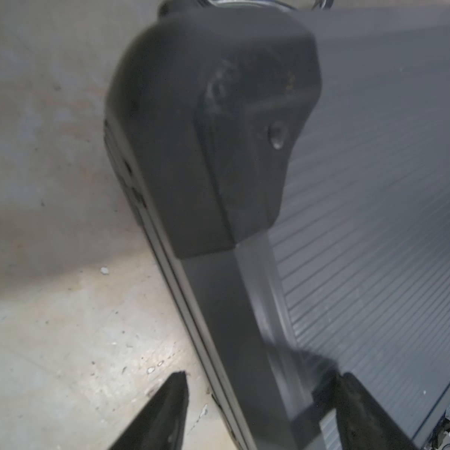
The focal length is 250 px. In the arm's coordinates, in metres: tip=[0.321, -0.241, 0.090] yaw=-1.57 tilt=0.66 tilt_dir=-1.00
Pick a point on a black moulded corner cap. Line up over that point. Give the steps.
Black moulded corner cap: at (207, 128)
Where the gripper would land: (184, 303)
Error right in the picture: about -0.025 m, after correcting for the viewing angle (in raw pixels, the point is right of the landing spot)
Error up in the picture: about 0.075 m
Picture right, in the arm's axes = (cos(yaw), sin(yaw)) = (cos(-1.57), sin(-1.57)) = (0.001, -1.000)
Picture up, in the arm's axes = (-sin(yaw), cos(yaw)) = (1.000, 0.001)
Move = error right * picture right + error up * picture up = -0.025 * (0.001, -1.000) + 0.075 * (1.000, 0.001) = (0.075, 0.025) m
Goal = tip + move = (0.321, -0.241) + (0.075, 0.025) = (0.396, -0.216) m
Length of the move = sqrt(0.075^2 + 0.025^2) = 0.079 m
Lined up before the move (within 0.02 m)? 0.079 >= 0.02, so no
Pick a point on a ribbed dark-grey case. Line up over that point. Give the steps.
Ribbed dark-grey case: at (410, 195)
Where the gripper would land: (184, 303)
Error right in the picture: about 0.067 m
Error up in the picture: about 0.062 m
Picture right, in the arm's axes = (cos(yaw), sin(yaw)) = (cos(-1.57), sin(-1.57)) = (0.001, -1.000)
Picture up, in the arm's axes = (-sin(yaw), cos(yaw)) = (1.000, 0.001)
Move = error right * picture right + error up * picture up = 0.067 * (0.001, -1.000) + 0.062 * (1.000, 0.001) = (0.062, -0.067) m
Goal = tip + move = (0.321, -0.241) + (0.062, -0.067) = (0.383, -0.308) m
Length of the move = sqrt(0.062^2 + (-0.067)^2) = 0.091 m
Lined up before the move (within 0.02 m)? 0.091 >= 0.02, so no
